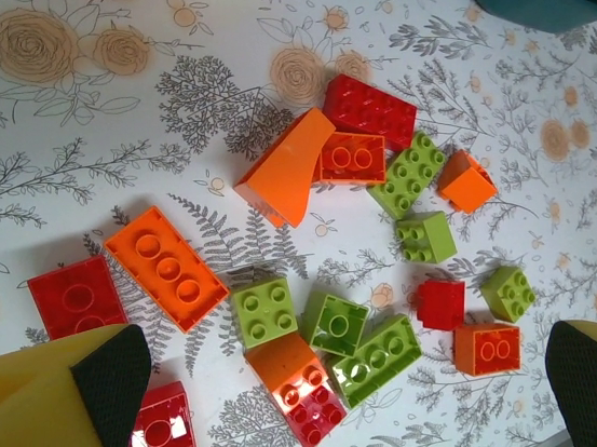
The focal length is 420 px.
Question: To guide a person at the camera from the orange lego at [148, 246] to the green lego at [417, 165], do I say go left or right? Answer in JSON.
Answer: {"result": "right"}

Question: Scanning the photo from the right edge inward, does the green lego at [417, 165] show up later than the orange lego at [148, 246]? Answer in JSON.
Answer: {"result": "no"}

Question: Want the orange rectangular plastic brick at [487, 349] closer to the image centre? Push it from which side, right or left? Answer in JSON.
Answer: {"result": "right"}

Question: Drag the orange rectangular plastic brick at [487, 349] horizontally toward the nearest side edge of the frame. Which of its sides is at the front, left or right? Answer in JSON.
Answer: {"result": "right"}

